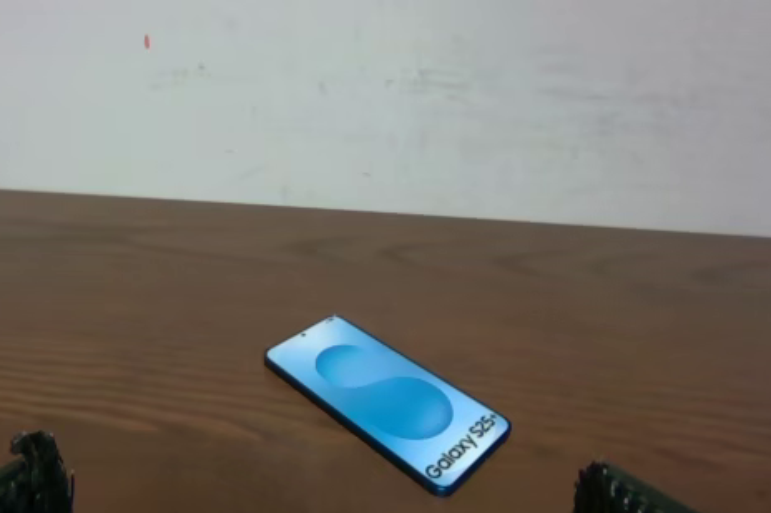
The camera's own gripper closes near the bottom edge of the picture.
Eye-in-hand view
Query: Still short of the phone at column 434, row 430 after the jaws advance 4 inches straight ahead?
Result: Yep.
Query: Which direction, left or right, aligns the end effector with the phone at column 434, row 430?
Result: Measured against the claw, the phone at column 434, row 430 lies right.
